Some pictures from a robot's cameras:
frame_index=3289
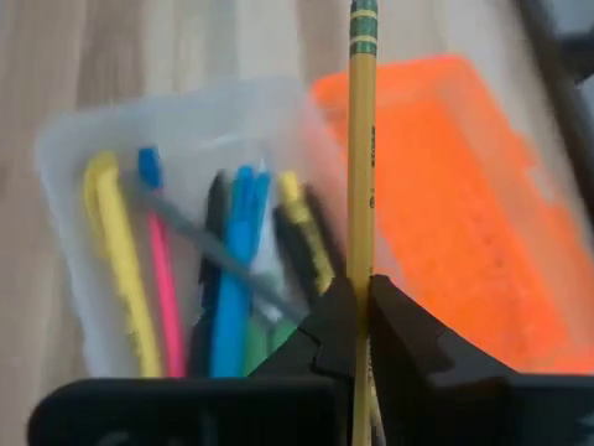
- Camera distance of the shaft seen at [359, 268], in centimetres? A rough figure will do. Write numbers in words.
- Ten centimetres.
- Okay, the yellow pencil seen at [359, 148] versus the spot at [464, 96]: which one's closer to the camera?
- The yellow pencil seen at [359, 148].
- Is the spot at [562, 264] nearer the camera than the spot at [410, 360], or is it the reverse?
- The spot at [410, 360].
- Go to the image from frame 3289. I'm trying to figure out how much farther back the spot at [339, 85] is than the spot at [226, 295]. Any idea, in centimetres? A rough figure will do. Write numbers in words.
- Five centimetres.
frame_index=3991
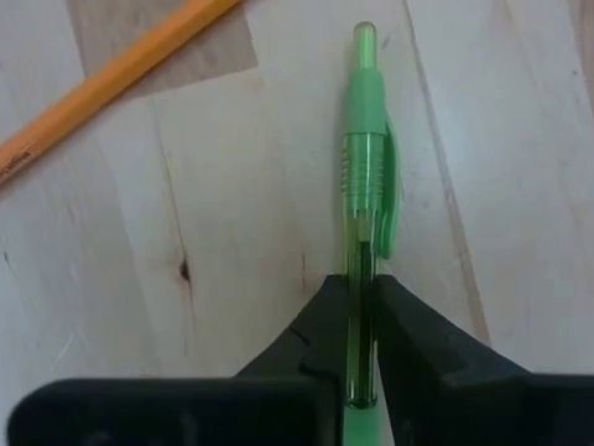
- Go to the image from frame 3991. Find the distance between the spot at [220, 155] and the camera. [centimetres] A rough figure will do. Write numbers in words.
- Nine centimetres.
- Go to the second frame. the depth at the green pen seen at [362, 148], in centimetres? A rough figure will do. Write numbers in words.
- Eight centimetres.
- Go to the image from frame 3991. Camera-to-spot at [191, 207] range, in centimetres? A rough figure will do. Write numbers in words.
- Nine centimetres.
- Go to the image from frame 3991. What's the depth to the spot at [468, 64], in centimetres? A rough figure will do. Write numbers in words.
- Nine centimetres.
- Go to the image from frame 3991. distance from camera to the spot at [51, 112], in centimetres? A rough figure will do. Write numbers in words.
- Eight centimetres.
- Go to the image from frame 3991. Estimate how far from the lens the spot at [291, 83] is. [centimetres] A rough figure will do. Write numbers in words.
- Nine centimetres.
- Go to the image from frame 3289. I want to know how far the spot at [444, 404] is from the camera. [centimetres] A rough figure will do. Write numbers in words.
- Five centimetres.
